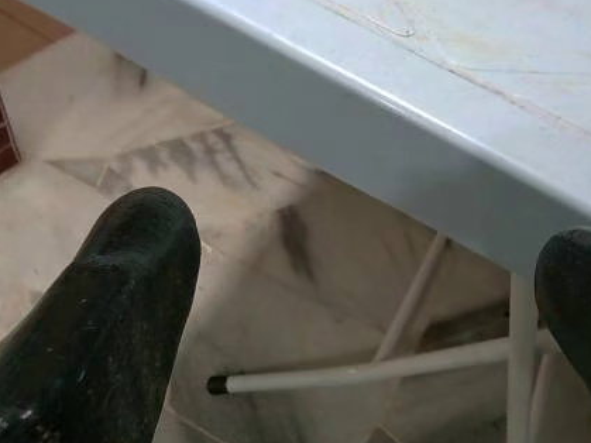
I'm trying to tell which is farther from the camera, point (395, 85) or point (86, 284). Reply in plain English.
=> The more distant is point (395, 85).
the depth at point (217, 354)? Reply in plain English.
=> Roughly 0.866 metres from the viewpoint.
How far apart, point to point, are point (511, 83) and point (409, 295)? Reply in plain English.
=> About 0.658 metres.
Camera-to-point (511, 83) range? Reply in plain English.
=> Roughly 0.187 metres from the viewpoint.
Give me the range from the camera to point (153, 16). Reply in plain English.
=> Approximately 0.200 metres.
